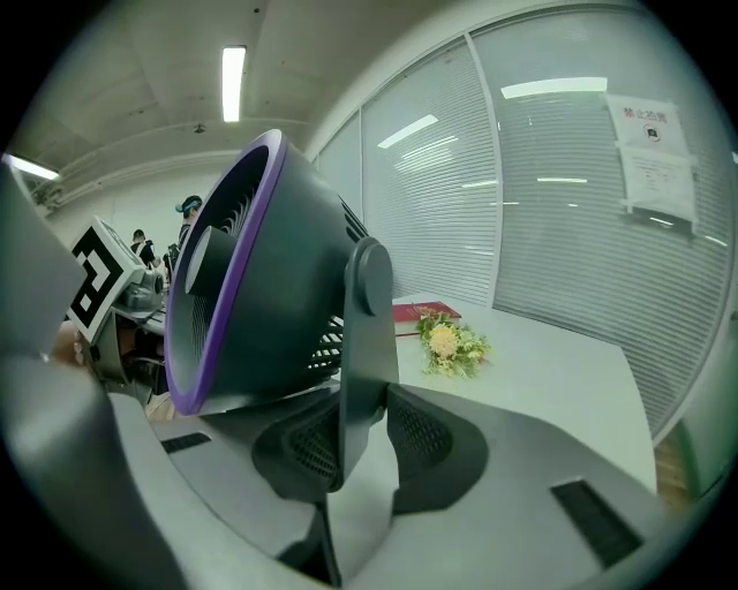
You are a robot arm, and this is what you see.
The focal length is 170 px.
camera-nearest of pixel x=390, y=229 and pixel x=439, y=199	pixel x=439, y=199
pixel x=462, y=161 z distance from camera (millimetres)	691
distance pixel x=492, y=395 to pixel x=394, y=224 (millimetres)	1159
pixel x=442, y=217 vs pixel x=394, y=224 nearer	pixel x=442, y=217
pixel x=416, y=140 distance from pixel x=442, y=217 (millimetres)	558
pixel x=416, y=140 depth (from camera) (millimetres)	853
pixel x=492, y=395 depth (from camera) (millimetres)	284
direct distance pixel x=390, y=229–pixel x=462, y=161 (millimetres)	656
